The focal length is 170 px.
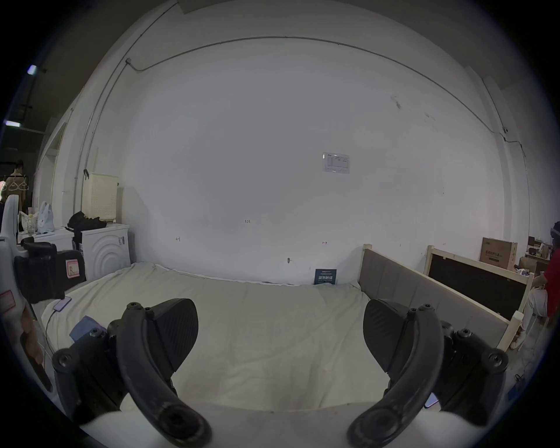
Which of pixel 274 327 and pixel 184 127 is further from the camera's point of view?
pixel 184 127

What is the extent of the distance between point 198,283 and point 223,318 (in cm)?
47.1

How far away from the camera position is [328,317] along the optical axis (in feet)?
2.54

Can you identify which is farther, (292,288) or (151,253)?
(151,253)

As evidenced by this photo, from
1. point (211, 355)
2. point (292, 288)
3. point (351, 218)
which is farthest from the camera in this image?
point (351, 218)

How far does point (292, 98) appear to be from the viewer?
1.19 meters

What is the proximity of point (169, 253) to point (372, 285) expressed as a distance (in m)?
1.68

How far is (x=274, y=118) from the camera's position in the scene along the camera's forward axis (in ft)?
3.96

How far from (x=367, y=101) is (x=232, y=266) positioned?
1.99 m

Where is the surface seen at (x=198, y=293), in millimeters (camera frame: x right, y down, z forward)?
(-518, 442, 915)

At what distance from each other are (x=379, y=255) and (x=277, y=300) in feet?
2.36

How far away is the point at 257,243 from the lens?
1.29m

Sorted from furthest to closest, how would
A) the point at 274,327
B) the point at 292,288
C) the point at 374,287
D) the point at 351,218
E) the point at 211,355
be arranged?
the point at 351,218 → the point at 292,288 → the point at 374,287 → the point at 274,327 → the point at 211,355

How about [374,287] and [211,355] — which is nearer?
[211,355]

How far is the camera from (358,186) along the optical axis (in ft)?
4.09

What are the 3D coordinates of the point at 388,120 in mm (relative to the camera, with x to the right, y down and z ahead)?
(1065, -1018, 1191)

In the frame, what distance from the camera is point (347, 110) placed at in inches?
47.01

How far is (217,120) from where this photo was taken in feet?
3.97

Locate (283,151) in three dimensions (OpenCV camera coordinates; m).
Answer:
(0.029, -0.573, 1.233)

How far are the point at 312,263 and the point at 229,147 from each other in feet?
3.80

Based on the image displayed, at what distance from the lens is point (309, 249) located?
50.60 inches

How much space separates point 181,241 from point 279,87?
5.443 feet

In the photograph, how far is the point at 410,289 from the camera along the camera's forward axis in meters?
0.57
